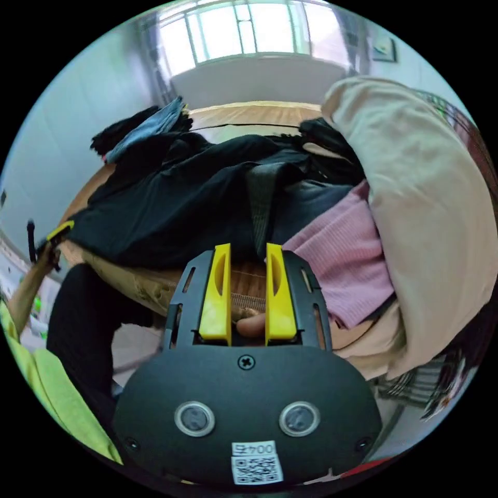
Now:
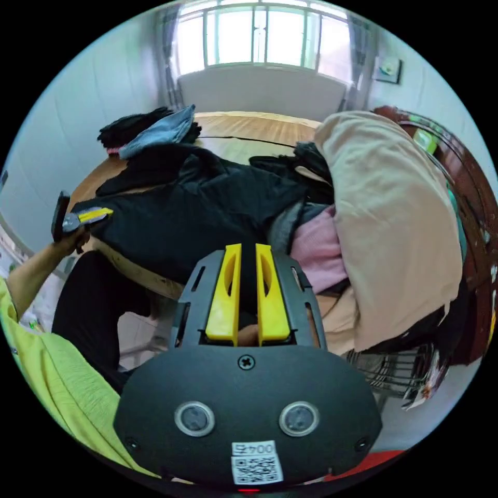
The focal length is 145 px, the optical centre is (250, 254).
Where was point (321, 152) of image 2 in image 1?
[333, 125]
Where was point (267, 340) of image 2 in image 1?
on the gripper
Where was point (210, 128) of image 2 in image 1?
[204, 120]
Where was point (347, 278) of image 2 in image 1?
[394, 292]
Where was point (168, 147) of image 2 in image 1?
[151, 140]
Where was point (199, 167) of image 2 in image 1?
[186, 153]
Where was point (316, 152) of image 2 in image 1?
[326, 126]
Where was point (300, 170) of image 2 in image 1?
[310, 148]
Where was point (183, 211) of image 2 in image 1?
[158, 209]
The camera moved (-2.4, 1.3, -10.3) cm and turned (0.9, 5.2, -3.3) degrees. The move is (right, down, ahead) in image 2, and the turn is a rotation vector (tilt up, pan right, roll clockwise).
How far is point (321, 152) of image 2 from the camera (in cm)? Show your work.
In image 1: (333, 125)
Lens distortion: too large to triangulate
Depth by eye ≈ 39.4 cm
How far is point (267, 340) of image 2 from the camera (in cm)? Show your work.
In image 1: it moves with the camera, so can't triangulate
Depth by eye ≈ 6.0 cm
